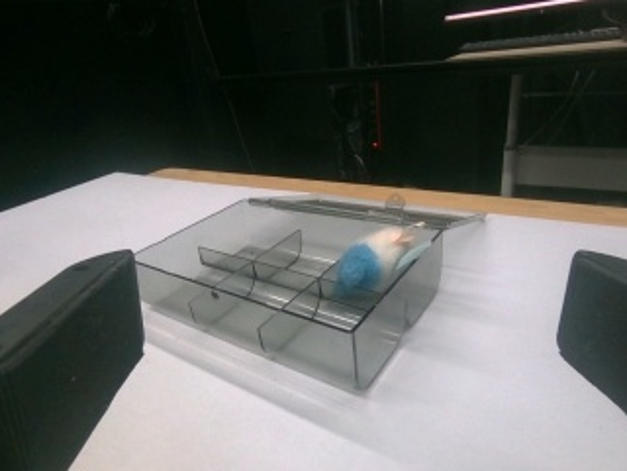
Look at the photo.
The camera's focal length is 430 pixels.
Pick the nearer of the surface at <410, 161> and the surface at <408, 48>. Answer: The surface at <408, 48>
I need the actual distance from the surface at <73, 432> to the surface at <551, 252>, not the on-screen one. [cm] No need to be exact. Answer: 34 centimeters
How much distance lies between the surface at <432, 130> and the box near <308, 344>, point to point? [cm] No need to be exact. Answer: 197 centimeters
